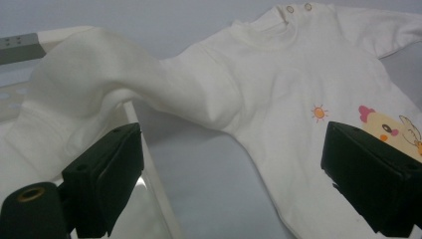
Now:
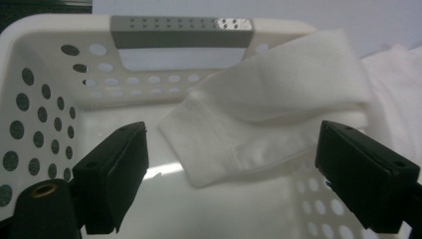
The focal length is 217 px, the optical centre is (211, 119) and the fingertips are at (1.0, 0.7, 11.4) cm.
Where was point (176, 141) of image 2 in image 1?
[23, 148]
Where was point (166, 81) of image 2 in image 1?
out of view
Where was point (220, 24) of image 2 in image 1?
[3, 43]
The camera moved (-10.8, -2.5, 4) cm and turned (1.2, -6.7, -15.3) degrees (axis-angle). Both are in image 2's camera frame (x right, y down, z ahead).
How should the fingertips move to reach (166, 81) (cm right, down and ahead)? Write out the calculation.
In image 1: out of view, so can't triangulate
Depth by eye ≈ 15.5 cm
Right of the camera = (x - centre x) × depth / focal length = (166 - 211) × 15.5 / 217 = -3.2 cm
Down from the camera = (y - centre y) × depth / focal length = (81 - 119) × 15.5 / 217 = -2.7 cm
Offset = (right, down, depth) - fingertips = (-3.2, -2.7, 15.5) - (1.0, 0.7, 11.4) = (-4.2, -3.4, 4.1) cm
Between the fingers? no
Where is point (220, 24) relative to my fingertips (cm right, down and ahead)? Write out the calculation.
In image 1: (3, 43)
Lens distortion: small
With the camera's turn undone = (3, 43) rotated by (-1.2, 6.7, 15.3) degrees = (71, 11)
Shift in x = 71 - 220 = -149 px
Pixels from centre = 71 - 211 = -140 px
Depth = (focal length × move right - pixels from centre × move ahead) / shift = (217 × (-10.8) - (-140) × 4) / (-149) = (-2343.6 - (-560)) / (-149) = -1783.6 / (-149) = 12.0 cm
Right of the camera = (x - centre x) × depth / focal length = (220 - 211) × 12.0 / 217 = 0.5 cm
Down from the camera = (y - centre y) × depth / focal length = (24 - 119) × 12.0 / 217 = -5.3 cm
Offset = (right, down, depth) - fingertips = (0.5, -5.3, 12.0) - (1.0, 0.7, 11.4) = (-0.5, -6.0, 0.6) cm
Between the fingers? no
